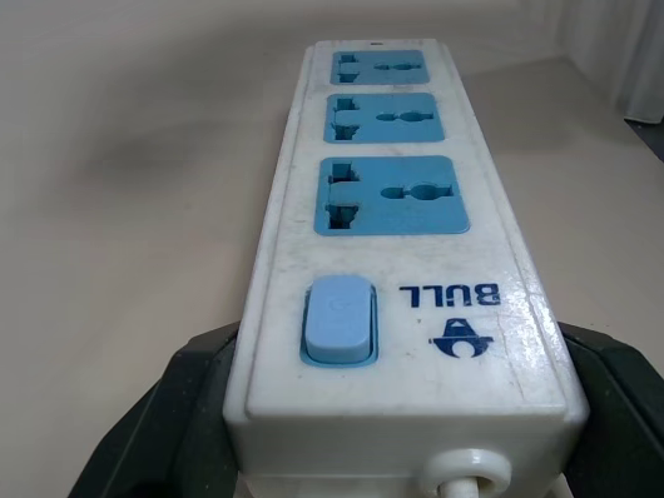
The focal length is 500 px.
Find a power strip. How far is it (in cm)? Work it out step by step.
Position in the image: (400, 213)
Opposite edges: (238, 338), (521, 239)
Size in the image = √((521 - 238)² + (338 - 239)²) = 300 px
Physical size ≈ 6.0 cm
Depth = focal length × physical size / size in the image = 500 × 6.0 / 300 = 10.0 cm
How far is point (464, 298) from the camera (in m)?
0.090
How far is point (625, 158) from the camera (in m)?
0.185
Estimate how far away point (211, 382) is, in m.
0.076
